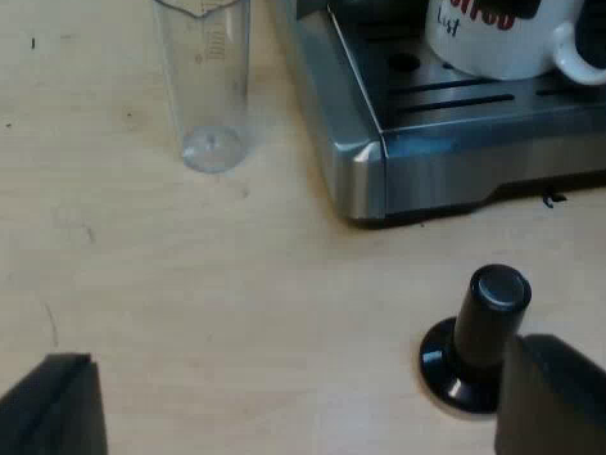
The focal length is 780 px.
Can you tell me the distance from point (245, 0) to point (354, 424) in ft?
0.673

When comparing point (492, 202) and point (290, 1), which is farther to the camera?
point (290, 1)

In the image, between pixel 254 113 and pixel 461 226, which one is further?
pixel 254 113

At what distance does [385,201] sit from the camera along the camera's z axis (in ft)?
1.330

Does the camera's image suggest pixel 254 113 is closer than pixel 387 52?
No

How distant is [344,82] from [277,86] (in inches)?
3.44

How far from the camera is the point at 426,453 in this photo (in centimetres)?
34.6

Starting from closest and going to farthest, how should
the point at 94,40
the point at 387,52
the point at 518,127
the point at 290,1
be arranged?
1. the point at 518,127
2. the point at 387,52
3. the point at 290,1
4. the point at 94,40

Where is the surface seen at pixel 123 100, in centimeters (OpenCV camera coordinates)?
(-11.3, -8.0, 48.7)

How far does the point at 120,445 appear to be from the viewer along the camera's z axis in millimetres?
341

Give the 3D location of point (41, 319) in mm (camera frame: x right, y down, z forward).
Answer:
(-129, 45, 380)

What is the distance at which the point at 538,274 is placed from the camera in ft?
1.356

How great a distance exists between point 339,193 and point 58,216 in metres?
0.154

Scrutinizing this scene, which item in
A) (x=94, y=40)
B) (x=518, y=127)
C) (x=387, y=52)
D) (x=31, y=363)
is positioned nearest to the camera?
(x=31, y=363)

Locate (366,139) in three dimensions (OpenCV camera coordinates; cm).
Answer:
(3.2, -4.5, 39.6)

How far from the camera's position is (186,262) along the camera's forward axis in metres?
0.407

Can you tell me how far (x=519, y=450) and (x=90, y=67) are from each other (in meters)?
0.450

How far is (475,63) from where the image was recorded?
0.422 metres

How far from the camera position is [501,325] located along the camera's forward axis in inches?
12.64

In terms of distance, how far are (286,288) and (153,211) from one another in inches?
3.53

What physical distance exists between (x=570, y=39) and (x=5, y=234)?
31.5 centimetres

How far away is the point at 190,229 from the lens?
422 mm

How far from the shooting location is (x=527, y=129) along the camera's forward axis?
1.334 ft
